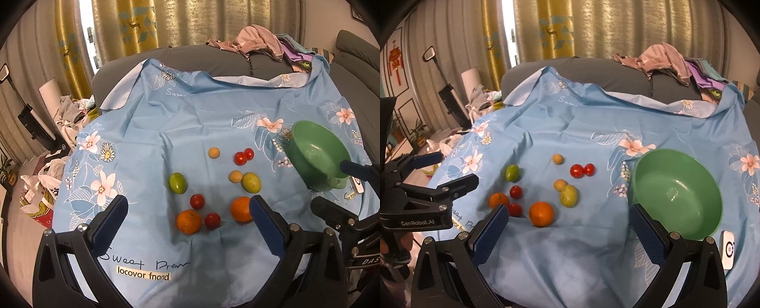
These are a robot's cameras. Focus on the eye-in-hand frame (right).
I'm trying to figure out if the surface at 611,252 or the grey sofa at 594,71 is closer to the camera. Which?
Answer: The surface at 611,252
Which is closer to where the photo was taken from, the surface at 622,126 or the surface at 520,223?
Answer: The surface at 520,223
Looking at this photo, would you say the surface at 561,241 is nearer to the camera than the surface at 514,110? Return a boolean.
Answer: True
